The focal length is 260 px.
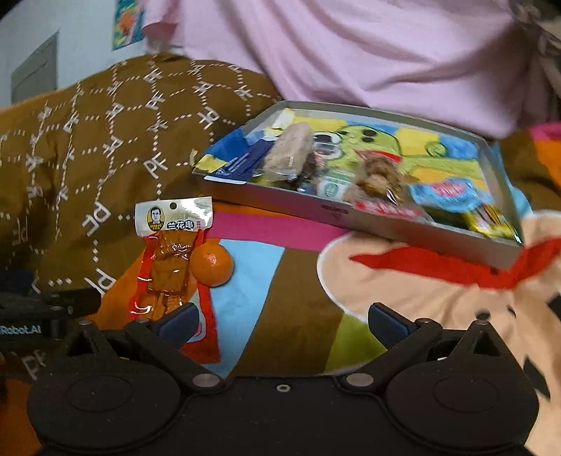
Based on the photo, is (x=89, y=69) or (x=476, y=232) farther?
(x=89, y=69)

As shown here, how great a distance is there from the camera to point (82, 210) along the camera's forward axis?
21.6cm

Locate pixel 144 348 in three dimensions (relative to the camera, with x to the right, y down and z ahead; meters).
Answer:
(-0.042, 0.032, 0.067)

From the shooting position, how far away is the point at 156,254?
0.221 metres

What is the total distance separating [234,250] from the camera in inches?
9.20

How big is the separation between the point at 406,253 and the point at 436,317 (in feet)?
0.205

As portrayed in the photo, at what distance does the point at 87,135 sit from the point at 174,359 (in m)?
0.380

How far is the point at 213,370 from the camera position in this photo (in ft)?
0.547

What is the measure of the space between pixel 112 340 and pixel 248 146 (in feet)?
1.067

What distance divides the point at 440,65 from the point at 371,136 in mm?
218

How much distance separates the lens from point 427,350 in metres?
0.071

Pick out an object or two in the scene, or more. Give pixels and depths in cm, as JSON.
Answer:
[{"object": "shallow grey box", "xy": [329, 209], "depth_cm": 22.7}, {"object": "light blue packet", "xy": [452, 195], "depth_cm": 21.0}, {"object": "colourful cartoon bedsheet", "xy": [287, 281], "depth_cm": 21.5}, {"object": "small green-and-white packet", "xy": [331, 188], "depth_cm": 23.6}, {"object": "dark blue packet", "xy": [241, 163], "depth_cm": 27.8}, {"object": "yellow packet", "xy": [491, 219], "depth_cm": 17.7}]

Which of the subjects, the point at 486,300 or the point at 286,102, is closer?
the point at 486,300

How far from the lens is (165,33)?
0.462m

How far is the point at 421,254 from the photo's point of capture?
20.9cm

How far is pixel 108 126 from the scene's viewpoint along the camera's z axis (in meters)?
0.291

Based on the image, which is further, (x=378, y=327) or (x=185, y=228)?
(x=185, y=228)

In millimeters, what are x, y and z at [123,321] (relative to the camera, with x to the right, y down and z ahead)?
(-135, 67, 183)
